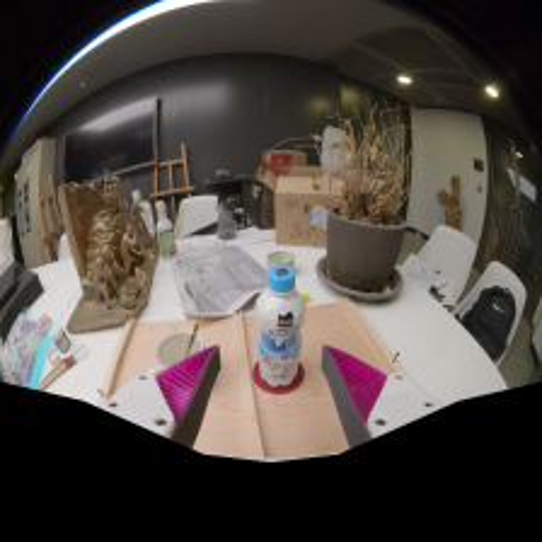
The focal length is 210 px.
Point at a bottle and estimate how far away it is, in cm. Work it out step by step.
Position in the image: (281, 310)
Edges: (260, 326), (301, 326)
Span in the image = 301 - 260 = 41 px
Physical span: about 5.0 cm
Distance from the camera = focal length * physical span / span in the image = 210 * 5.0 / 41 = 25.6 cm
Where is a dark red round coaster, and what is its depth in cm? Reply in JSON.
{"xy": [301, 376], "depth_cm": 33.5}
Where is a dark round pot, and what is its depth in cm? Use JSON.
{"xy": [359, 257], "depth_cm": 49.0}
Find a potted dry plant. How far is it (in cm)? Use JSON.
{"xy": [366, 233], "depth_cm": 45.5}
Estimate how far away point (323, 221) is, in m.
0.80
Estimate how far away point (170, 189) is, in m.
2.04
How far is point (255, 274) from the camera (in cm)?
62.1
